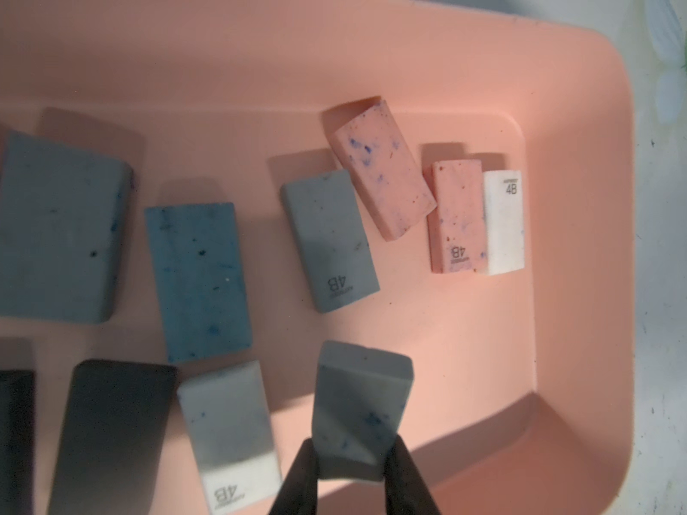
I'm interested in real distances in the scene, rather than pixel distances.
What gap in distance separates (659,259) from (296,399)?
261mm

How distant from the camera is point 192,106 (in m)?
0.10

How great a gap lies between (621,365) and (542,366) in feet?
0.12

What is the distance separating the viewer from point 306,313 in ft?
0.36

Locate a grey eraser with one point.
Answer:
[361,401]

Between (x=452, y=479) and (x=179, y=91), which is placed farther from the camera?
(x=452, y=479)

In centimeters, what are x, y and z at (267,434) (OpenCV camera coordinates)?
(-2.6, 5.7, 9.6)

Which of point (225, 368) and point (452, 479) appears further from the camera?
point (452, 479)

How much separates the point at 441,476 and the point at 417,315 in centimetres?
7.8

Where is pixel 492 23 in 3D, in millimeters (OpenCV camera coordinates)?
(48, -70, 96)

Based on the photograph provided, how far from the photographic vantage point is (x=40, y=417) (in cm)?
8.2

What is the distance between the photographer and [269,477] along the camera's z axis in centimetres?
9.6

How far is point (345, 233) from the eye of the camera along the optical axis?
0.11 metres

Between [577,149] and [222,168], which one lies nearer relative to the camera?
[222,168]

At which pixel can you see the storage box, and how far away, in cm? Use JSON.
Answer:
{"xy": [618, 222], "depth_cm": 12.0}

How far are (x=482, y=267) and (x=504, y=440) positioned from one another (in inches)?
3.60

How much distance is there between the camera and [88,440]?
0.08 m

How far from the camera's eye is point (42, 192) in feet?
0.26

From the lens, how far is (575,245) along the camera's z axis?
0.437 ft
